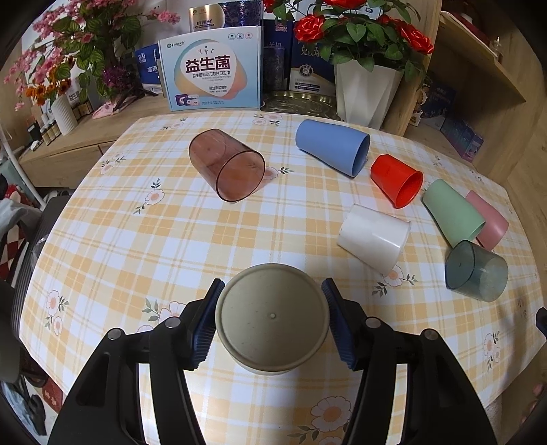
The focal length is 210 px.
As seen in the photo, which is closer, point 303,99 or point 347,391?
point 347,391

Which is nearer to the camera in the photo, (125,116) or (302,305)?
(302,305)

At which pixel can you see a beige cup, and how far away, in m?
[271,317], 0.089 m

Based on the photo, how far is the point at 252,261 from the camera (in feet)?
0.711

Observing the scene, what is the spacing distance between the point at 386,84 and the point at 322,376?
1.678 ft

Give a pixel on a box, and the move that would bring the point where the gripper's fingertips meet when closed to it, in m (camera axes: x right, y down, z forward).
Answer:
[211, 69], offset (-0.153, -0.434, 0.274)

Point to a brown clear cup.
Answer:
(226, 164)

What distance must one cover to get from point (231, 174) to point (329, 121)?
0.316 m

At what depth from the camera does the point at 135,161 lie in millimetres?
317

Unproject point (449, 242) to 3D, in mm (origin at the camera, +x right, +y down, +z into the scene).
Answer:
(266, 22, 233)

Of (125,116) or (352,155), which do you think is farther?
(125,116)

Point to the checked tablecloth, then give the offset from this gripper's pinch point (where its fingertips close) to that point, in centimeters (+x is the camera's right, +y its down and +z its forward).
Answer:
(136, 246), offset (-16.4, -1.1, 8.7)

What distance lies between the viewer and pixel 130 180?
286 millimetres

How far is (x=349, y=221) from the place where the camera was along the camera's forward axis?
0.653 feet

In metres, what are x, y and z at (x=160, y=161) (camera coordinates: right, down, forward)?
(-0.192, -0.113, 0.312)

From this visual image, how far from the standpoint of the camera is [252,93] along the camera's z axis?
0.466m

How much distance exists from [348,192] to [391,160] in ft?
0.278

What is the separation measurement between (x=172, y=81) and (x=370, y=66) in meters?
0.489

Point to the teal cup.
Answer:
(477, 271)

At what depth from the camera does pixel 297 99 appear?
1.793 ft

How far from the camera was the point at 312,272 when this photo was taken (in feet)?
0.696

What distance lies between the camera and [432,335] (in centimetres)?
5.8
